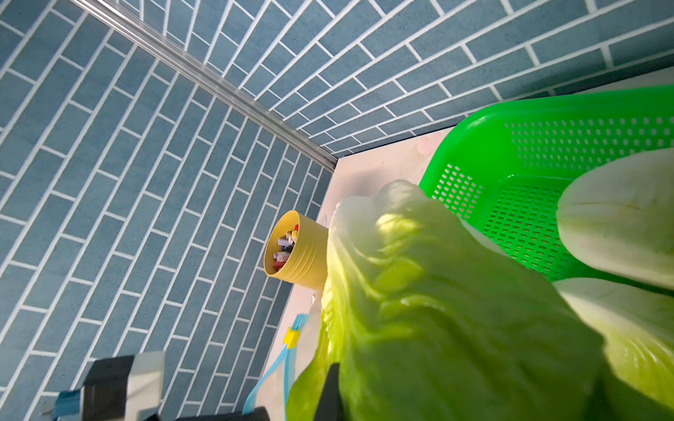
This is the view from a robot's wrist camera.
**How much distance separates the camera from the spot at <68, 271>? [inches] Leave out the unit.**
21.0

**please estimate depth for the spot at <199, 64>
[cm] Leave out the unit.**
63.8

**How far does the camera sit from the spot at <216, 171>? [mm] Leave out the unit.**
683

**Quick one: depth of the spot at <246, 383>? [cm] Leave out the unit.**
72.8

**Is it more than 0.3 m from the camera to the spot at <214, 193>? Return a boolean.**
True

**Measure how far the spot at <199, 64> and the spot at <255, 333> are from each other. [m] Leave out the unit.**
0.625

